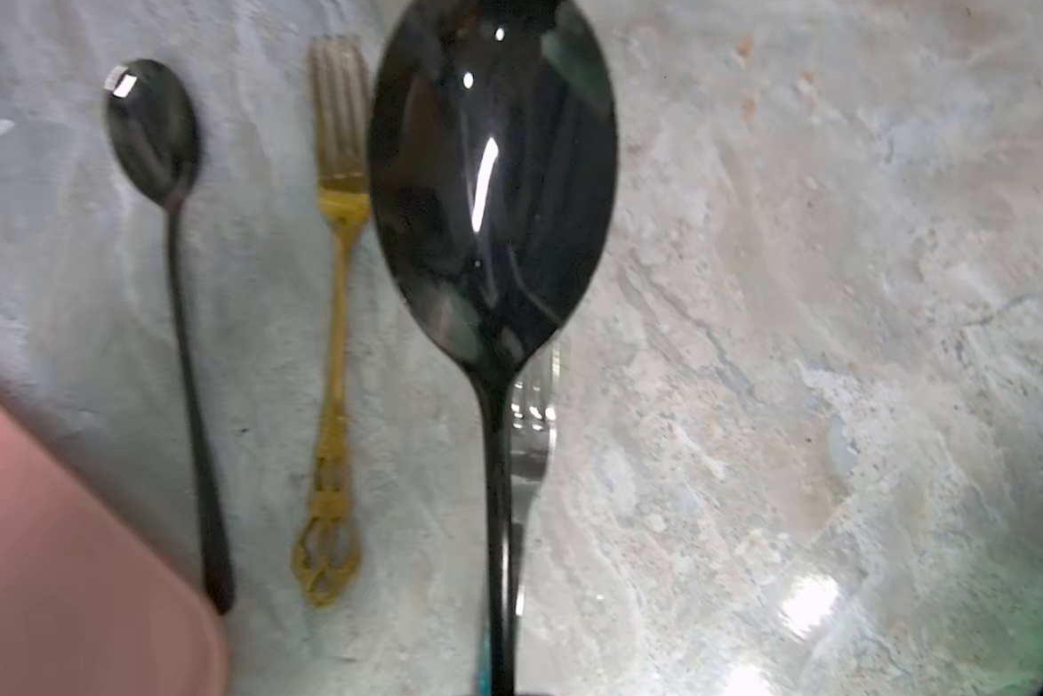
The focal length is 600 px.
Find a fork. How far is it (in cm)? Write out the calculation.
Pixel: (325, 550)
Edges: (324, 606), (341, 37)
Apparent size = sqrt((341 - 324)**2 + (606 - 37)**2) = 569 px
True size ~ 22.9 cm
Depth = focal length * true size / apparent size = 600 * 22.9 / 569 = 24.1 cm
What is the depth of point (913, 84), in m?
0.257
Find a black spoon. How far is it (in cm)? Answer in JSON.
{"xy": [148, 105], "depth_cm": 25.6}
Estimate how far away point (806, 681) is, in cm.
21.4
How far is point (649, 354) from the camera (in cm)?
23.8
